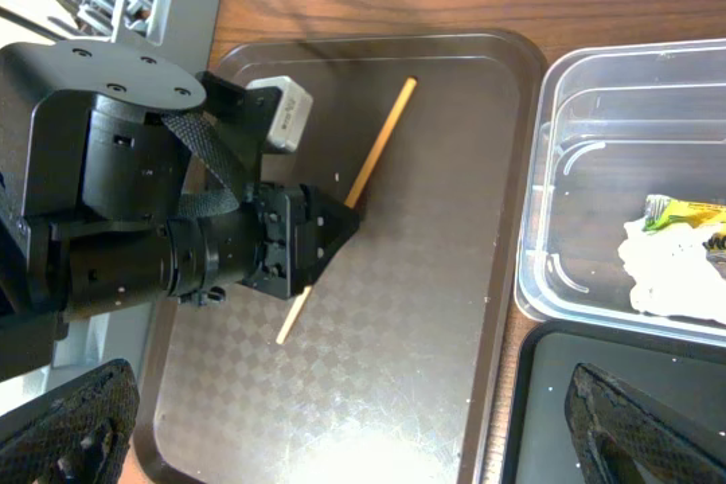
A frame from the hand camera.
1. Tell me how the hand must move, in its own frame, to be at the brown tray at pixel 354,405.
0.5 centimetres right, 17.7 centimetres down, 17.5 centimetres forward
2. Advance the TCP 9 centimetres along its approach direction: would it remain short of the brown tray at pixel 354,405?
Yes
